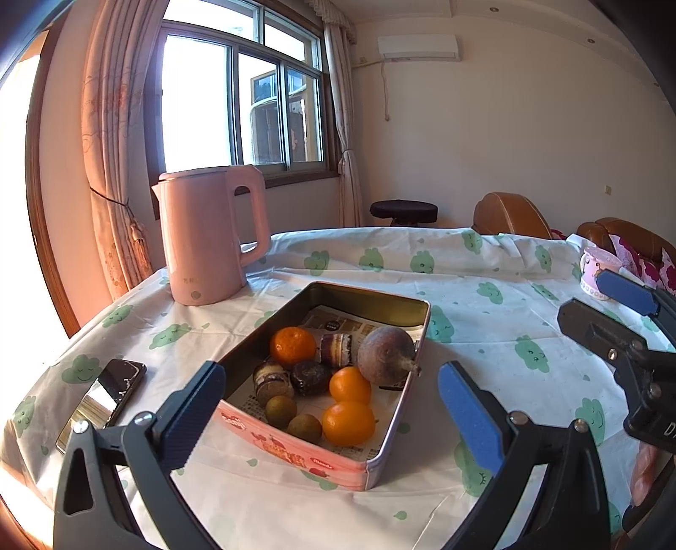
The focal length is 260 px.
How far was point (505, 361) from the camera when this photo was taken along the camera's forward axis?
8.91 inches

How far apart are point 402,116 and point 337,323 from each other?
2527 millimetres

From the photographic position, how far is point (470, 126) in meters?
1.798

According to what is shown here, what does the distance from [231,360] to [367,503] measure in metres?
0.160

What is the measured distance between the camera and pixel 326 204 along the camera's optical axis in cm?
217.2

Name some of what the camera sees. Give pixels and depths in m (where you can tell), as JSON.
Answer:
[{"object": "pink kettle", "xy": [207, 237], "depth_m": 0.352}, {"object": "open pink tin box", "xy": [382, 449], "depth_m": 0.124}, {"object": "large brownish round fruit", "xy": [387, 355], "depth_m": 0.180}, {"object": "phone", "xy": [104, 397]}]

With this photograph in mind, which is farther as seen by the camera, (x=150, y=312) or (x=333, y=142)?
(x=333, y=142)

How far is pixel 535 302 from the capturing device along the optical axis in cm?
31.4

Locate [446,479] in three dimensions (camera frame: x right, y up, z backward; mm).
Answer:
(81, -133, -131)

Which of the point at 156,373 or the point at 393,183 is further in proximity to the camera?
the point at 393,183

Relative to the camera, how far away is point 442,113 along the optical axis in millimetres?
1857

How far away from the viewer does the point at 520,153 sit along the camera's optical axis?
5.511 ft

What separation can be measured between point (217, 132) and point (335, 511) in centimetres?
157.7

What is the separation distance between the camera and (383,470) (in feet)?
0.483

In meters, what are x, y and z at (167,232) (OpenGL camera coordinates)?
(-0.248, 0.087, -0.331)

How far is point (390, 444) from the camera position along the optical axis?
136 millimetres

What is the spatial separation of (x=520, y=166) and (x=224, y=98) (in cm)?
248.5

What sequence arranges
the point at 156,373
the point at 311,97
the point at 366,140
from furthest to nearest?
the point at 366,140 > the point at 311,97 > the point at 156,373
